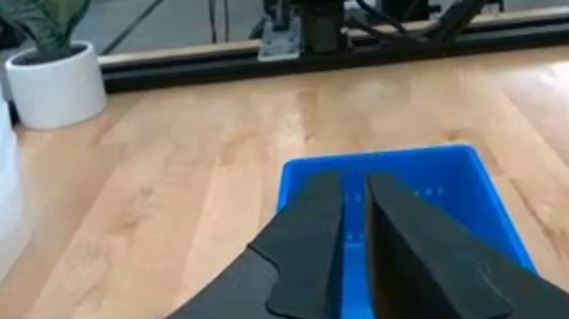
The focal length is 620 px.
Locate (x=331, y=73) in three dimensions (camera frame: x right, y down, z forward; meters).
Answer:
(0.056, -0.103, 0.736)

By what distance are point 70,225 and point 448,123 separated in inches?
13.17

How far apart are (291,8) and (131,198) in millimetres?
363

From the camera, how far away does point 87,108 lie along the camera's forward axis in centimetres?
69.4

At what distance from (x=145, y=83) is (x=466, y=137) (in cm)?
40.6

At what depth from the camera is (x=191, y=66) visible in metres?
0.77

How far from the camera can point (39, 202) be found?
530 mm

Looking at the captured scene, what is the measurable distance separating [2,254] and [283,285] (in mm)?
419

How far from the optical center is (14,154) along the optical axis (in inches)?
17.81

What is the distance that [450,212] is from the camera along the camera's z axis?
37.5 centimetres

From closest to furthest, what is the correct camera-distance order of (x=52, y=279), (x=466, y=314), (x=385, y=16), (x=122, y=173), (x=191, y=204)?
(x=466, y=314) → (x=52, y=279) → (x=191, y=204) → (x=122, y=173) → (x=385, y=16)

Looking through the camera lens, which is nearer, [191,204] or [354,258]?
[354,258]

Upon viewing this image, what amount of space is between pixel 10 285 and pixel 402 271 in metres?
0.41

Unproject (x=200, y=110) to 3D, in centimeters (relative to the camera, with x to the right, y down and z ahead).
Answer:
(-9.1, -5.4, 67.6)

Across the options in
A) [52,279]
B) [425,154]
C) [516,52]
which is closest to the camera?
[425,154]

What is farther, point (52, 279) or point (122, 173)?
point (122, 173)

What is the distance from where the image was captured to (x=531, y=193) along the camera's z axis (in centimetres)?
44.4

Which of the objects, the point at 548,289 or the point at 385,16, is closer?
the point at 548,289

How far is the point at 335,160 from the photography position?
1.221 feet

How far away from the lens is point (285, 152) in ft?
1.82

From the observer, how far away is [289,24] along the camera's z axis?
82.8 centimetres

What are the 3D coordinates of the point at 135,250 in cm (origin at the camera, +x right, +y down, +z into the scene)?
(-10.4, 6.3, 44.4)

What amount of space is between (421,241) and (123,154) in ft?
1.78
